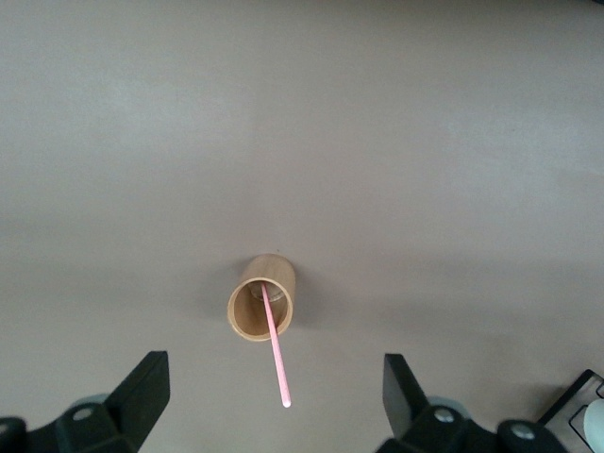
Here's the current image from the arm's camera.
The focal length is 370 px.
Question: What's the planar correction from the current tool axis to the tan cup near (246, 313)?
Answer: Left by 6.1 cm, down by 8.8 cm.

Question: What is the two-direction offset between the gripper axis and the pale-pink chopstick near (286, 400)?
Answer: Left by 0.5 cm, down by 13.0 cm.

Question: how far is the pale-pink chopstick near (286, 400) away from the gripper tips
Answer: Approximately 22.0 cm.

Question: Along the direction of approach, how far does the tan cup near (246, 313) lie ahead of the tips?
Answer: Approximately 30.5 cm.

